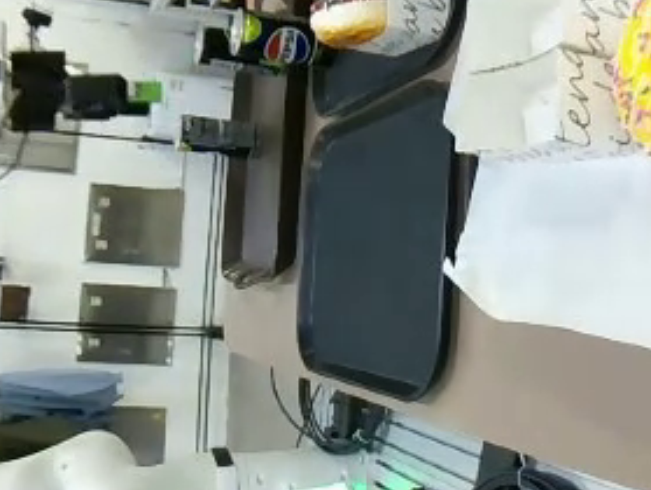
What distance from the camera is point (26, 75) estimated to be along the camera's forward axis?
810mm

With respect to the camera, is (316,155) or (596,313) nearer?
(596,313)

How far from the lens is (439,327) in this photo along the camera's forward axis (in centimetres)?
63.8

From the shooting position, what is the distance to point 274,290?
1.058 meters

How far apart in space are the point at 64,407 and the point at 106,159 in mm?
1255

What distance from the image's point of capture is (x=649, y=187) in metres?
0.416

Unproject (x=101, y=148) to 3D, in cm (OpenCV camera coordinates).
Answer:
(-111.4, -48.9, 413.0)

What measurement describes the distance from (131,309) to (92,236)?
412mm

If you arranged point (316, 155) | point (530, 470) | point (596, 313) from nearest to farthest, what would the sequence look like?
point (596, 313)
point (530, 470)
point (316, 155)

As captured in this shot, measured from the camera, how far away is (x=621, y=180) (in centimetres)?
44.0

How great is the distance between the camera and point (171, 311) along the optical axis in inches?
166.66

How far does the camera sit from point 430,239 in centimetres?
66.9

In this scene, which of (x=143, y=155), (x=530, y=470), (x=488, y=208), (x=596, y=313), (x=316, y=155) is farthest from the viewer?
(x=143, y=155)

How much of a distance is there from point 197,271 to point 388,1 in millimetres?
3675

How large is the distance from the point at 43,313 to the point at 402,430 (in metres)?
3.381

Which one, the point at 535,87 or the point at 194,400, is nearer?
the point at 535,87

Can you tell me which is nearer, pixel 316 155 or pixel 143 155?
pixel 316 155

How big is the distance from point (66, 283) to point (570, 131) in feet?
12.896

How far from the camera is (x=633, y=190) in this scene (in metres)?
0.428

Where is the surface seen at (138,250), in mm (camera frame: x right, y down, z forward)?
(-932, 23, 4184)

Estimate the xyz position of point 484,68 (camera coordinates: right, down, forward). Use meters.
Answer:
(0.099, -0.112, 0.524)

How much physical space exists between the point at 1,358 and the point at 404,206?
3751 millimetres

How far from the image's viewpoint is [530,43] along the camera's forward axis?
1.555ft
